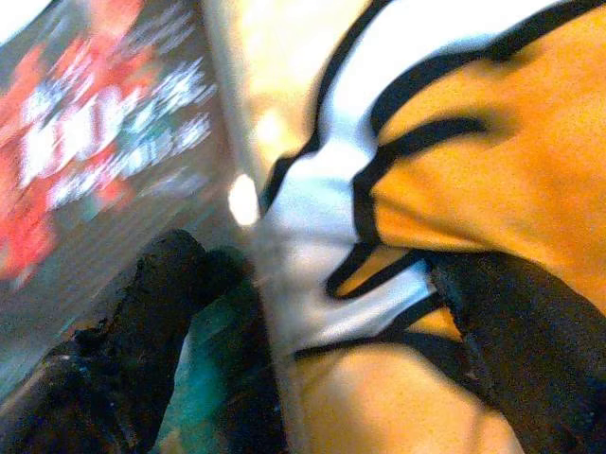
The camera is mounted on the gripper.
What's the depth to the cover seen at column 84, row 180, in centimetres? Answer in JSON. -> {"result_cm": 12.9}
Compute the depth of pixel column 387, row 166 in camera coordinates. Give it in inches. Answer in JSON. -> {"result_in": 3.6}
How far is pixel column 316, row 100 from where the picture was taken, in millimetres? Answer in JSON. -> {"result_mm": 109}
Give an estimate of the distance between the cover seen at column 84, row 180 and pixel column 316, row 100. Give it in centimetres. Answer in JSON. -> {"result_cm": 8.2}
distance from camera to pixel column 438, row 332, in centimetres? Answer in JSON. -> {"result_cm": 9.6}
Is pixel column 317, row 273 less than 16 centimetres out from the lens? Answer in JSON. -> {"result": true}
